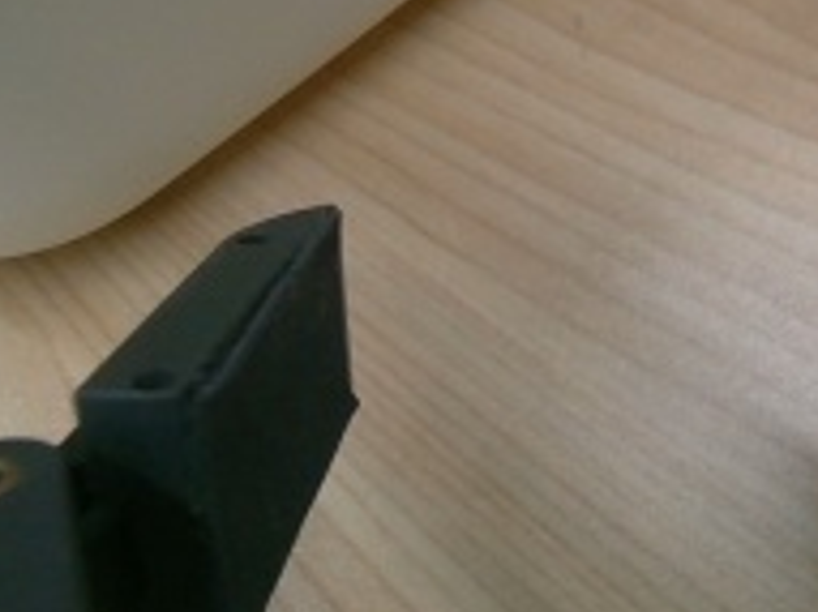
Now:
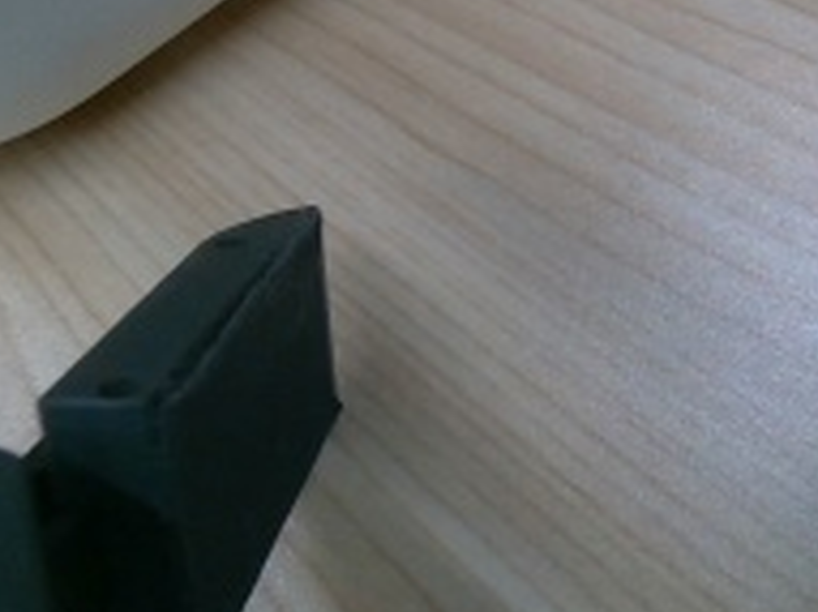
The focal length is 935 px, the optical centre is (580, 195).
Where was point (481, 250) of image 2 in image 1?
[476, 329]
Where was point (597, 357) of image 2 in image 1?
[574, 421]
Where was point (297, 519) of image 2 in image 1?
[319, 562]
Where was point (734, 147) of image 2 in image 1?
[694, 238]
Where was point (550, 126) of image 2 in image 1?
[536, 220]
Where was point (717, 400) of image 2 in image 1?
[676, 458]
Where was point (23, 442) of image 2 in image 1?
hidden
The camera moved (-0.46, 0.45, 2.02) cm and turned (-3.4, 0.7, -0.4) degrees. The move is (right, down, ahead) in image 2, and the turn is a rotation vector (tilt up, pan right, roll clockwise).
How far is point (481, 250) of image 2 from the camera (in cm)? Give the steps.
In image 1: (476, 329)
Lens distortion: small
Corrected for the turn = (476, 329) rotated by (3.4, -0.7, 0.4) degrees = (464, 272)
Parallax in y = 272 - 250 = 22 px
Pixels from centre = 272 - 195 = 77 px
Depth = (focal length * move down - pixels from centre * move ahead) / parallax = (935 * 0.45 - 77 * 2.02) / 22 = (420.75 - 155.54) / 22 = 265.21 / 22 = 12.1 cm
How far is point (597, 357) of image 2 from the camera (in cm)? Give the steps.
In image 1: (574, 421)
Lens distortion: small
Corrected for the turn = (574, 421) rotated by (3.4, -0.7, 0.4) degrees = (561, 363)
Parallax in x = 561 - 597 = -36 px
Pixels from centre = 561 - 580 = -19 px
Depth = (focal length * move right - pixels from centre * move ahead) / parallax = (935 * (-0.46) - (-19) * 2.02) / (-36) = (-430.1 - (-38.38)) / (-36) = -391.72 / (-36) = 10.9 cm
